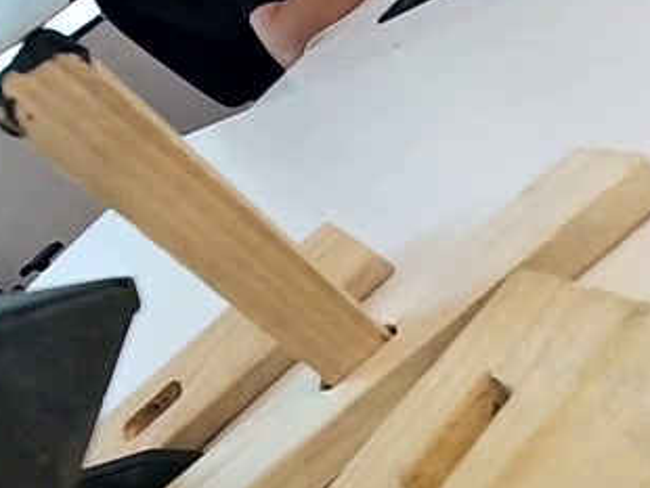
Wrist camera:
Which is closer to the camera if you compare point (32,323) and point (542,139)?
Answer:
point (32,323)
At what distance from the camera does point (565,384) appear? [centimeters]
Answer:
13.4 centimeters
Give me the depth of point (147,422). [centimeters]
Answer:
28.1 centimeters
